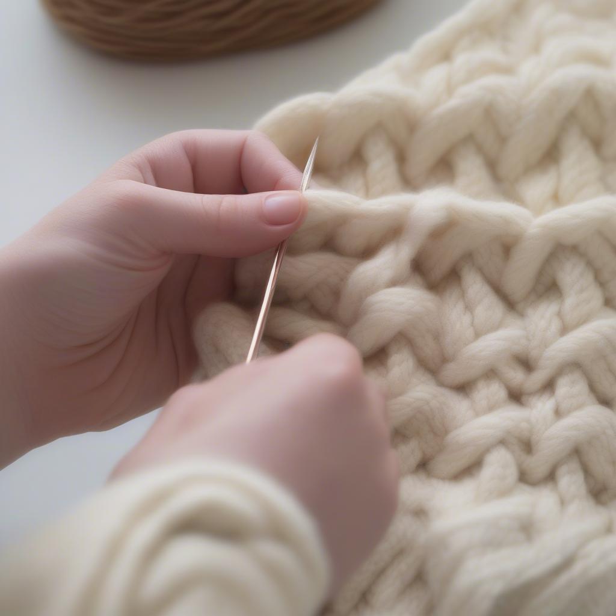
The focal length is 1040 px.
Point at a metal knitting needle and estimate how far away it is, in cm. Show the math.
Pixel: (277, 267)
Opposite edges: (248, 362), (317, 138)
Size in the image = sqrt((317 - 248)^2 + (362 - 138)^2) = 234 px
True size ≈ 7.8 cm
Depth = focal length * true size / size in the image = 1040 * 7.8 / 234 = 34.7 cm
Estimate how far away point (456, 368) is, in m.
0.353
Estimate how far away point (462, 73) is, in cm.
40.3
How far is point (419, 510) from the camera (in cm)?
33.7
